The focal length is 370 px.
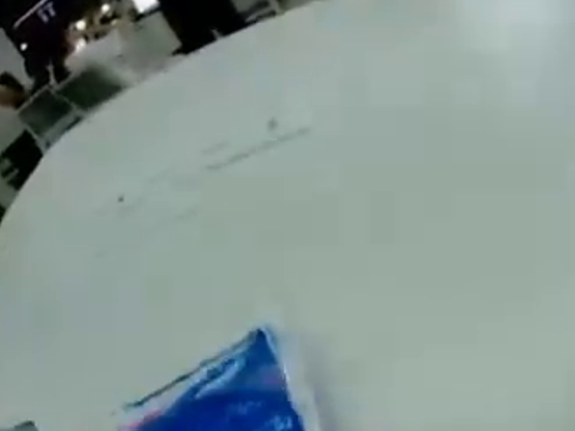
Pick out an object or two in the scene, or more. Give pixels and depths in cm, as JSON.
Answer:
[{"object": "table", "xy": [475, 179], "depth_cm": 22.9}]

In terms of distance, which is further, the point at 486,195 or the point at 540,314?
the point at 486,195

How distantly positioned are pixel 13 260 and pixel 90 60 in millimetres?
3195

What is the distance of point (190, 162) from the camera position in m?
0.412

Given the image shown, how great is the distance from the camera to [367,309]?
0.645ft

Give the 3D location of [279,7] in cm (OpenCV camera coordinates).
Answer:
(-7.6, -164.6, 259.5)

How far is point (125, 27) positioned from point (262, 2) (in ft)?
4.379

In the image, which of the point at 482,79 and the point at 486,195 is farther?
the point at 482,79

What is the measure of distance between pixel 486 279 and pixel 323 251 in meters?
0.105

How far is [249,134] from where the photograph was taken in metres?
0.399

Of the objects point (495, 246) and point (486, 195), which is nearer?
point (495, 246)

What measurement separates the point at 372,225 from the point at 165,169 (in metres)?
0.285

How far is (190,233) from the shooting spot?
314mm

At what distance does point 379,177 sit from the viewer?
0.267 meters

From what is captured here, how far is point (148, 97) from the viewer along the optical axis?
2.440 feet

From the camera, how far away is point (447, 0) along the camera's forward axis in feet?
1.686

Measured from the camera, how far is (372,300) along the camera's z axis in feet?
0.653

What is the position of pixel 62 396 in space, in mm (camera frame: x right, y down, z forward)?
(-193, 145, 243)
